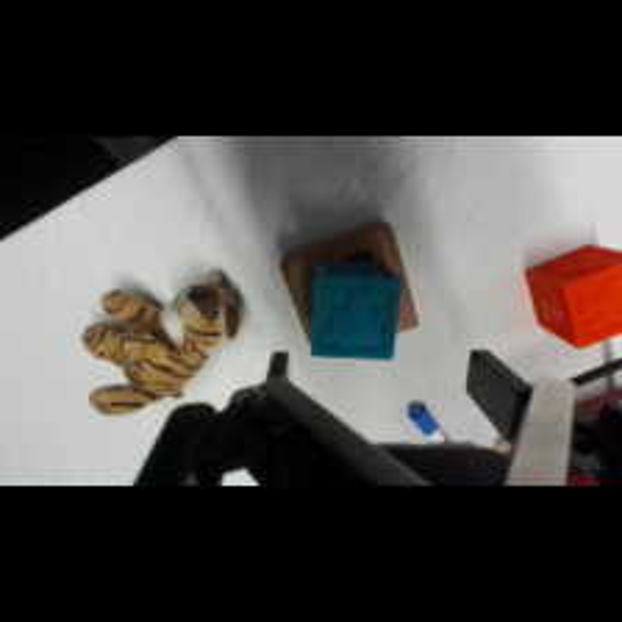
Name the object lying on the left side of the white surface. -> stuffed toy tiger
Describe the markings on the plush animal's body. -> dark stripes on tan
How far away does the point at (406, 309) sit from the point where this was shot? -> About 10.5 inches.
What depth would a depth sensor at the camera report for the blue cube at (356, 312)? -> About 8.5 inches.
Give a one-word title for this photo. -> Toys
